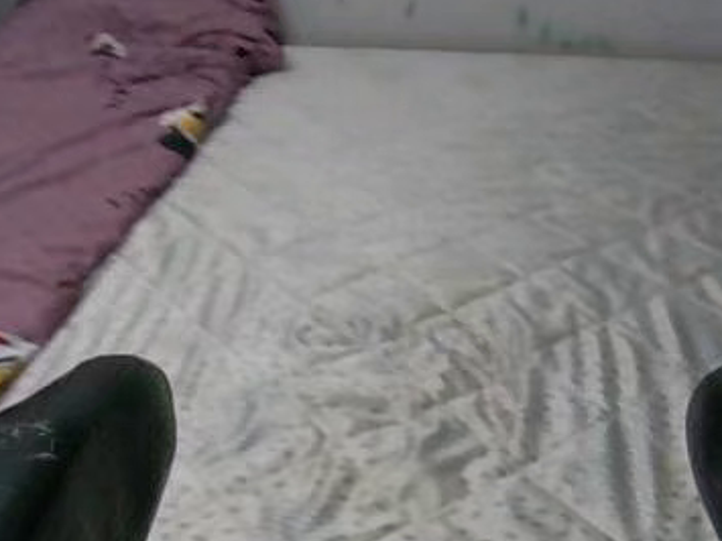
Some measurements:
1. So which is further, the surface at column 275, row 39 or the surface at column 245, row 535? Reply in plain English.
The surface at column 275, row 39, by depth.
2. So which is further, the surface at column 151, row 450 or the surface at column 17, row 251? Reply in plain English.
The surface at column 17, row 251, by depth.
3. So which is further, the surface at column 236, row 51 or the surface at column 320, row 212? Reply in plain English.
The surface at column 236, row 51, by depth.
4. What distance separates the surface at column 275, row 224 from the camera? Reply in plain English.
Close to 87 centimetres.
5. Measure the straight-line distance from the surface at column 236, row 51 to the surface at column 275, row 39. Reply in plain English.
11 centimetres or so.
